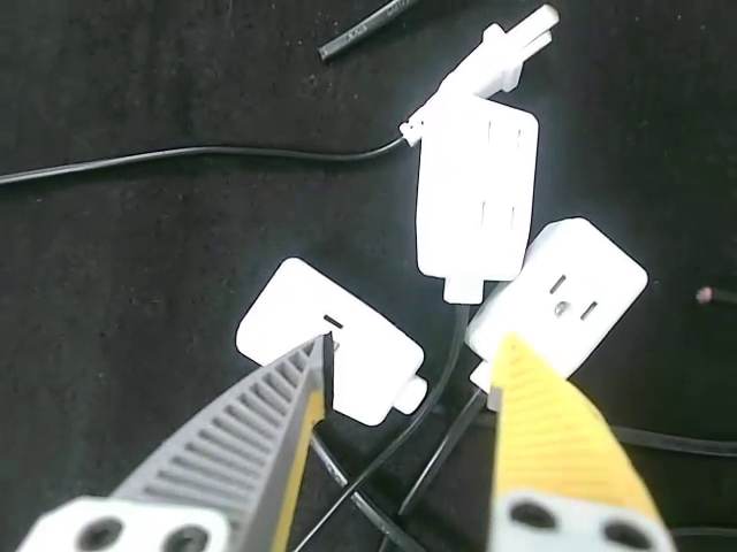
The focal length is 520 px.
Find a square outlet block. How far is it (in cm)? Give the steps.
Position in the image: (570, 299)
Edges: (508, 284), (591, 352)
Span in pixels = √((591 − 508)² + (352 − 284)²) = 107 px
Real span ≈ 3.0 cm
Distance from the camera = focal length × real span ÷ span in pixels = 520 × 3.0 ÷ 107 = 14.6 cm
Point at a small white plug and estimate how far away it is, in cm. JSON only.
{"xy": [495, 59], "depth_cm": 14.6}
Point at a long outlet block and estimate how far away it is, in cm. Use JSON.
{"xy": [478, 201], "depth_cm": 14.2}
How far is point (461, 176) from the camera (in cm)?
14.1
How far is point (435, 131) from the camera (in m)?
0.145
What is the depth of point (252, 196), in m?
0.162
